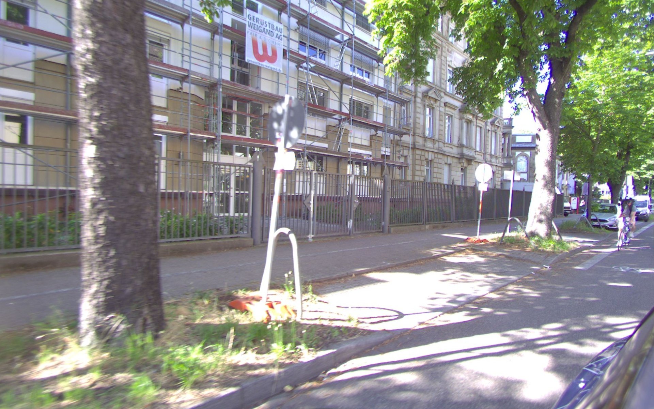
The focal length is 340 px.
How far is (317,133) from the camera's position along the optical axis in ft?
58.5

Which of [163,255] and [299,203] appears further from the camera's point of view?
[299,203]

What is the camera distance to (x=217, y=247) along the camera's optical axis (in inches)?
303

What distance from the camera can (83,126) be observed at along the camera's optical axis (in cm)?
990

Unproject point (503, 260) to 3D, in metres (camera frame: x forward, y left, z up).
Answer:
(8.57, -4.58, -1.45)

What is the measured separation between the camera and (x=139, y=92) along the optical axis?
280 centimetres

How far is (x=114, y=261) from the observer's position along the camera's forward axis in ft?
20.3

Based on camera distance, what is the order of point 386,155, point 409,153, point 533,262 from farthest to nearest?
point 409,153
point 386,155
point 533,262

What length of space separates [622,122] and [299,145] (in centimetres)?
1676

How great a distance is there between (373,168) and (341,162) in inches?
130

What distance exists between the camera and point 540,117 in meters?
10.5

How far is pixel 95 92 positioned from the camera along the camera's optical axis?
2.66 metres

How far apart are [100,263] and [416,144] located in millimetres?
20962

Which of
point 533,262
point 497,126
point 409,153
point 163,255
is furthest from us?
point 497,126

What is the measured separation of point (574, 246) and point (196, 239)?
35.8 ft

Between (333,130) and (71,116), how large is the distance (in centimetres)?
1170

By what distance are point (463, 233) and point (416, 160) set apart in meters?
11.8

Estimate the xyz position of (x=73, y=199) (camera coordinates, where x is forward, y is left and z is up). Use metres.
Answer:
(10.68, 7.88, 0.04)

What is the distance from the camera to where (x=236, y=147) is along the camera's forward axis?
19.2 m

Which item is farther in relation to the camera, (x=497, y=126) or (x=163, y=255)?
(x=497, y=126)

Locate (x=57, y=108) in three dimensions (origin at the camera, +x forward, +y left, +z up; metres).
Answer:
(10.36, 8.12, 2.73)

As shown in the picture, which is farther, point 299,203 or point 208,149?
point 208,149

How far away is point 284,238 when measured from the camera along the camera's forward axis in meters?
9.48
